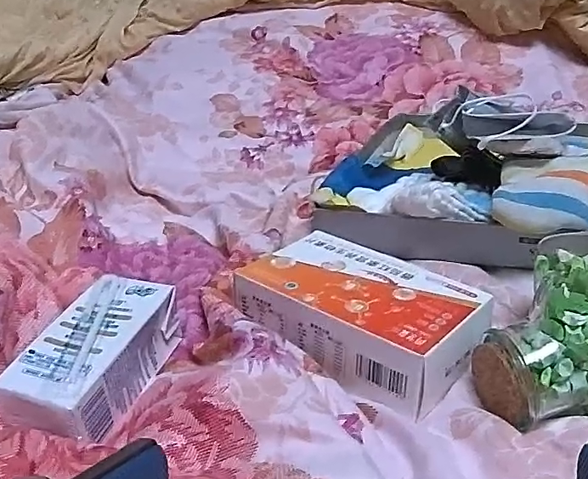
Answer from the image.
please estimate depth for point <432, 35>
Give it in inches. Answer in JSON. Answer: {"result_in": 30.0}
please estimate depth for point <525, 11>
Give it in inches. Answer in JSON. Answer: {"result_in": 28.1}
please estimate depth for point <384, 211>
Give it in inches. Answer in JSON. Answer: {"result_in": 18.6}
